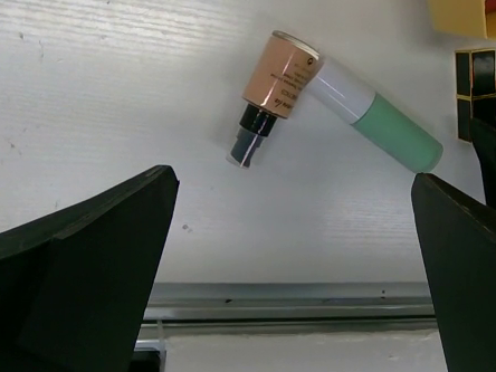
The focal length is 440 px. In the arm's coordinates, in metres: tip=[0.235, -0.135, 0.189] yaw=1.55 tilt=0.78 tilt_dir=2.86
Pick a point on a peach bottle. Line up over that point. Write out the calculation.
Peach bottle: at (278, 80)
Where the gripper would land: (246, 122)
Offset right in the image ≈ 0.020 m
Offset up in the image ≈ 0.028 m
Image right, in the arm's axes = (cos(yaw), sin(yaw)) = (cos(1.55), sin(1.55)) = (0.021, 1.000)
Image up, in the arm's axes = (-sin(yaw), cos(yaw)) = (-1.000, 0.021)
Move = offset right × image right + offset up × image up = 0.020 × (0.021, 1.000) + 0.028 × (-1.000, 0.021) = (-0.028, 0.021) m
Goal = tip + move = (0.235, -0.135) + (-0.028, 0.021) = (0.207, -0.114) m
Distance to move = √((-0.028)² + 0.021²) = 0.035 m
Lined up to begin with (within 0.02 m)? 0.035 ≥ 0.02, so no
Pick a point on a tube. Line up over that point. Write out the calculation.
Tube: at (382, 120)
Where the gripper would land: (246, 122)
Offset right in the image ≈ 0.097 m
Offset up in the image ≈ 0.000 m
Image right, in the arm's axes = (cos(yaw), sin(yaw)) = (cos(1.55), sin(1.55)) = (0.021, 1.000)
Image up, in the arm's axes = (-sin(yaw), cos(yaw)) = (-1.000, 0.021)
Move = offset right × image right + offset up × image up = 0.097 × (0.021, 1.000) + 0.000 × (-1.000, 0.021) = (0.002, 0.097) m
Goal = tip + move = (0.235, -0.135) + (0.002, 0.097) = (0.237, -0.038) m
Distance to move = √(0.002² + 0.097²) = 0.097 m
Lined up to begin with (within 0.02 m)? 0.097 ≥ 0.02, so no
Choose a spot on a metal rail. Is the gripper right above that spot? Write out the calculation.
Metal rail: at (288, 315)
Where the gripper would land: (246, 122)
Offset right in the image ≈ 0.038 m
Offset up in the image ≈ -0.170 m
Image right, in the arm's axes = (cos(yaw), sin(yaw)) = (cos(1.55), sin(1.55)) = (0.021, 1.000)
Image up, in the arm's axes = (-sin(yaw), cos(yaw)) = (-1.000, 0.021)
Move = offset right × image right + offset up × image up = 0.038 × (0.021, 1.000) + (-0.170) × (-1.000, 0.021) = (0.171, 0.034) m
Goal = tip + move = (0.235, -0.135) + (0.171, 0.034) = (0.406, -0.101) m
Distance to move = √(0.171² + 0.034²) = 0.174 m
Lined up (within 0.02 m)? 0.174 ≥ 0.02, so no
